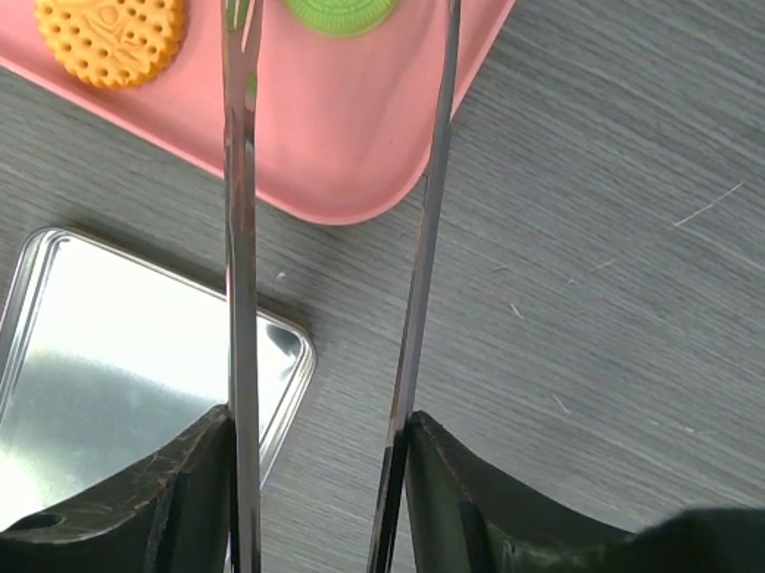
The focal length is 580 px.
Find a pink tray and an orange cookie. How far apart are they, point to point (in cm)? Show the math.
Pink tray: pixel (344, 103), depth ≈ 20.4 cm
Orange cookie: pixel (112, 43), depth ≈ 18.8 cm
Difference across the image ≈ 7.8 cm
Depth difference = 20.4 − 18.8 = 1.6 cm
Total distance = √(difference across the image² + depth difference²) = √(7.8² + 1.6²) = 8.0 cm
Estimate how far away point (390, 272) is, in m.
0.227
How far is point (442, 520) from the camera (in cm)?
9.9
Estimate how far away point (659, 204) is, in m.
0.218
